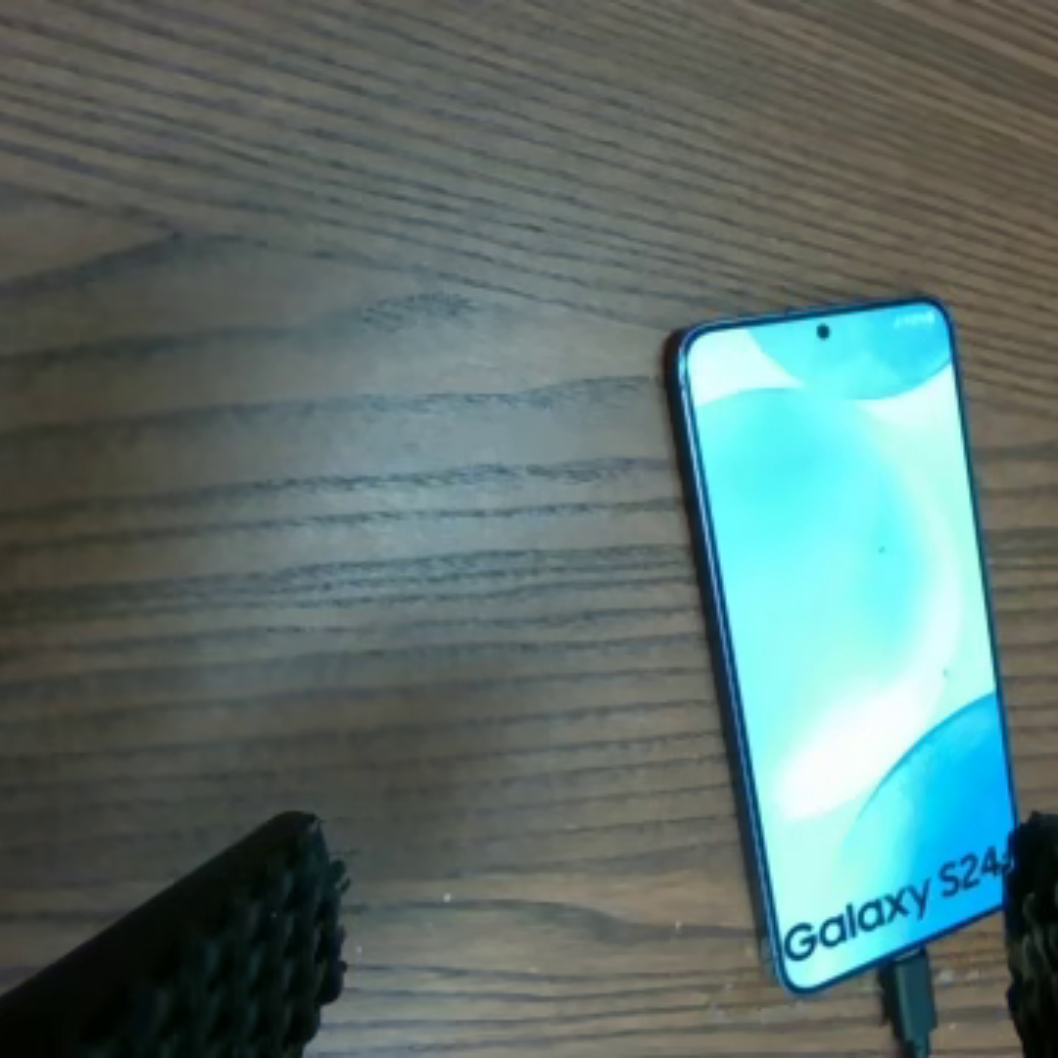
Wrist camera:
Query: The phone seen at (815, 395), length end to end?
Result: Roughly 15.8 cm.
